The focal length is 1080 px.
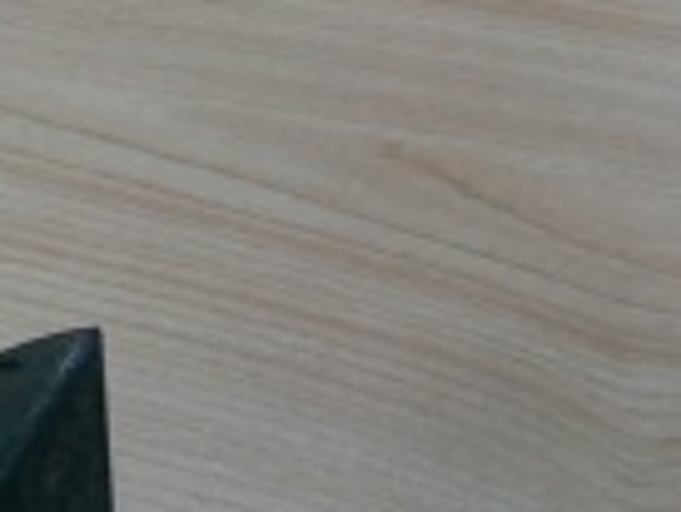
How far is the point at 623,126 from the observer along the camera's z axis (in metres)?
0.204

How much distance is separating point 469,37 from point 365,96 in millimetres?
26

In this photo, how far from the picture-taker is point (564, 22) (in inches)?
8.57

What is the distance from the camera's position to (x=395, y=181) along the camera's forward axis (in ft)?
0.638

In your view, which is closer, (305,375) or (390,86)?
(305,375)

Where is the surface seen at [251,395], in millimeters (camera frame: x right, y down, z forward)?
(-14, 22, 170)

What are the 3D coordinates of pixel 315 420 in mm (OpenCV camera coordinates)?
(-4, 26, 168)

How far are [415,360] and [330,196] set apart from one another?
0.035m

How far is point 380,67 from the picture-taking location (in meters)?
0.209

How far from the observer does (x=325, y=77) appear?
20.7 cm

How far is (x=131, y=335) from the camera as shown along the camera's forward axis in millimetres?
175

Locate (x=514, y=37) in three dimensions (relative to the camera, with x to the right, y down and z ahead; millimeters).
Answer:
(34, -42, 215)

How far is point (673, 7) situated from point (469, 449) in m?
0.108

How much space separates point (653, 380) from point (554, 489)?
1.04 inches

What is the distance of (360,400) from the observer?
170mm

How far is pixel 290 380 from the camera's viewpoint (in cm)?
17.2

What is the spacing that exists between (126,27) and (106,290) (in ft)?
0.196

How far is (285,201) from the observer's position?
0.191m

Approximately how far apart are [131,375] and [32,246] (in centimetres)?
3.1
